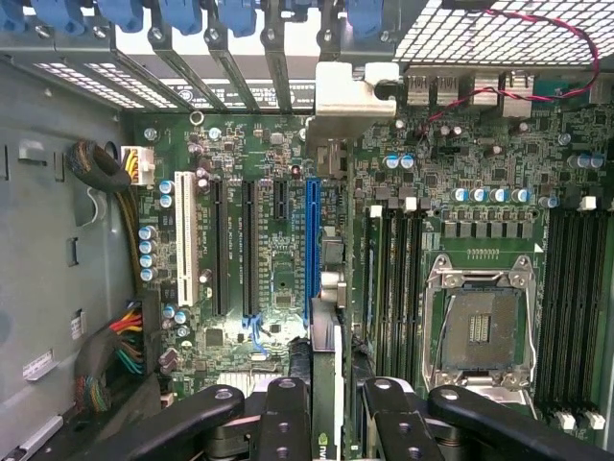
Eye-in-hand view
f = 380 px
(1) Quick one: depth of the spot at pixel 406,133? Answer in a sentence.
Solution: Looking through the camera, the spot at pixel 406,133 is about 24.3 centimetres away.
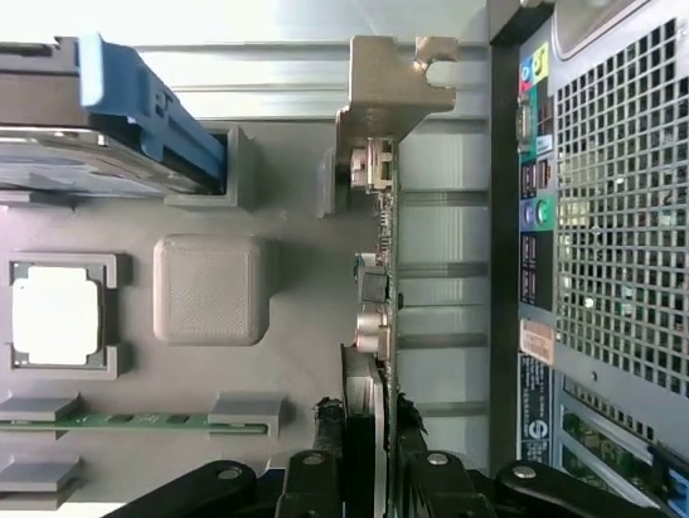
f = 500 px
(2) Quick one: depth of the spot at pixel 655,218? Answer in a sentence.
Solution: Looking through the camera, the spot at pixel 655,218 is about 15.1 centimetres away.
